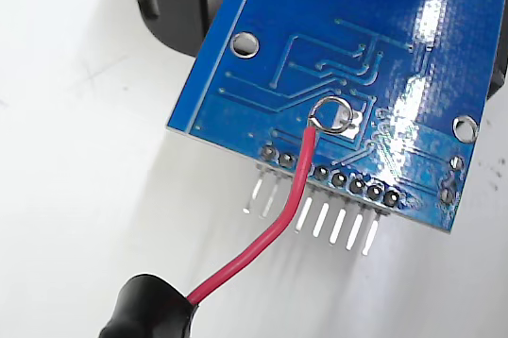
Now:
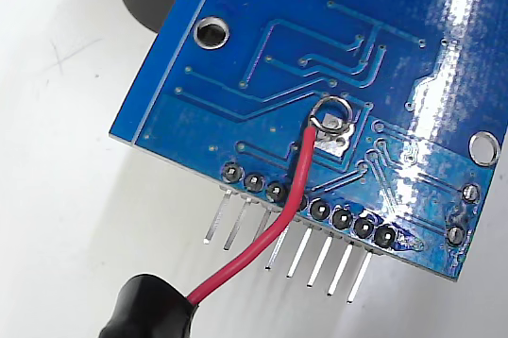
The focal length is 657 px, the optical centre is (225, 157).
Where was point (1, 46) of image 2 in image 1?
[35, 65]
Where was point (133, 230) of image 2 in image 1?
[165, 222]
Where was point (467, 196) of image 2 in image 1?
[454, 166]
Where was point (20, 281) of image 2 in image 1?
[63, 273]
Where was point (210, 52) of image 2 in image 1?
[245, 60]
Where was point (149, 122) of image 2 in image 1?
[199, 116]
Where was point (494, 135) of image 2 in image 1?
[472, 118]
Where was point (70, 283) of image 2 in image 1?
[110, 271]
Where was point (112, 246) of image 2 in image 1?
[147, 237]
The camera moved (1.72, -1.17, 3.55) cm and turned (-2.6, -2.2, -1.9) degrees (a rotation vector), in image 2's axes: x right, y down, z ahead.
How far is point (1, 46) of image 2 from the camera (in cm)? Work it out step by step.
Same point in image 1: (35, 65)
Lens distortion: too large to triangulate
Estimated depth ≈ 24.3 cm
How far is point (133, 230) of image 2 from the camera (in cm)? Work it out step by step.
Same point in image 1: (165, 222)
Lens distortion: small
Corrected for the turn = (165, 222) rotated by (2.6, 2.2, 1.9) degrees = (189, 190)
Parallax in x = 189 − 133 = 56 px
Pixels from centre = 189 − 225 = -36 px
Depth = (focal length × move right − pixels from centre × move ahead) / parallax = (657 × 1.72 − (-36) × 3.55) / 56 = (1130.04 − (-127.8)) / 56 = 1257.84 / 56 = 22.5 cm
